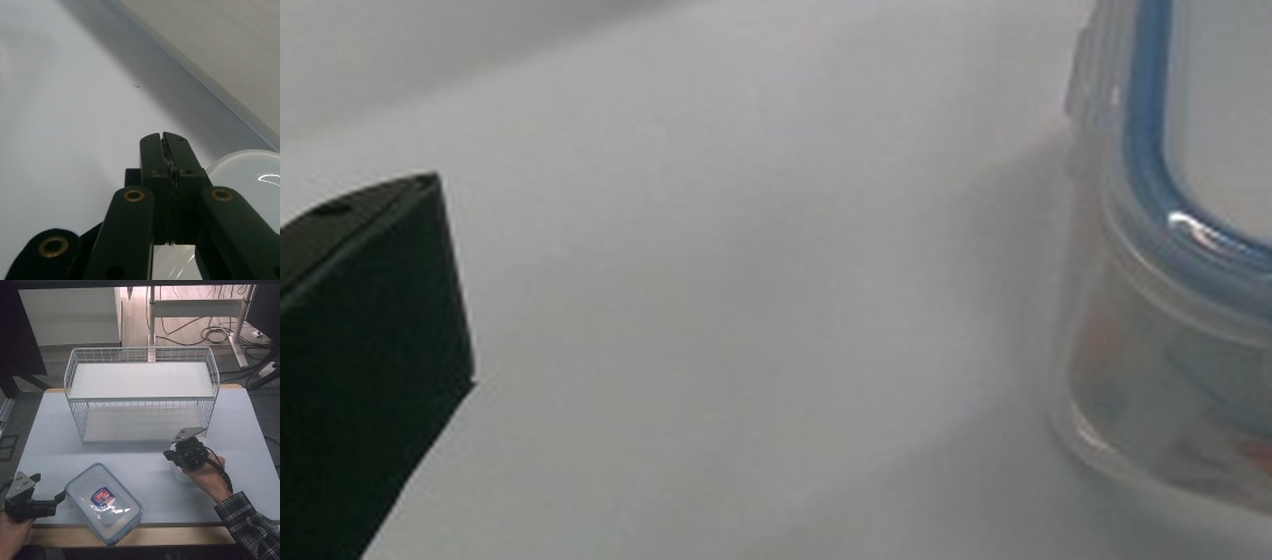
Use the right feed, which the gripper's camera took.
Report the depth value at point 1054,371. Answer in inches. The depth is 6.6 in.
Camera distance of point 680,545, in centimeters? 15.0 cm or so.
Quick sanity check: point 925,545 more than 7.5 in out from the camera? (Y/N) N.
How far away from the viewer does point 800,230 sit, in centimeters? About 18.7 cm.
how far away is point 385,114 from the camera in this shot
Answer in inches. 8.2 in or so.
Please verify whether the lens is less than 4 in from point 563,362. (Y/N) N.
